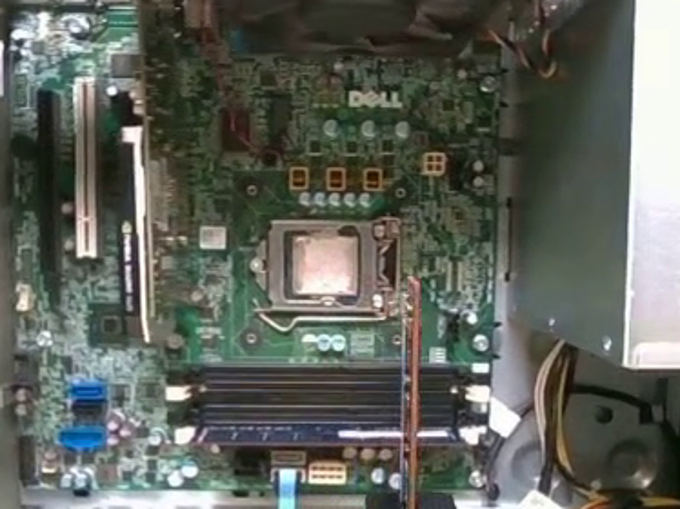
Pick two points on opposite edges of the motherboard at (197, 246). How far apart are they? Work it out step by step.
Actual size ≈ 24.3 cm
Opposite edges: (14, 243), (493, 252)
Size in pixels = sqrt((493 - 14)^2 + (252 - 243)^2) = 479 px
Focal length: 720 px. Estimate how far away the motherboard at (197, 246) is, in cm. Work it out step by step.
Depth = focal length * actual size / size in pixels = 720 * 24.3 / 479 = 36.5 cm
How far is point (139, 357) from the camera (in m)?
0.369
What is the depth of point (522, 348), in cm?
38.5
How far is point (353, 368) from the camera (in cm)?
36.7
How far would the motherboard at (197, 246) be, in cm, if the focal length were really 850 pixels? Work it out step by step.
Depth = focal length * actual size / size in pixels = 850 * 24.3 / 479 = 43.1 cm
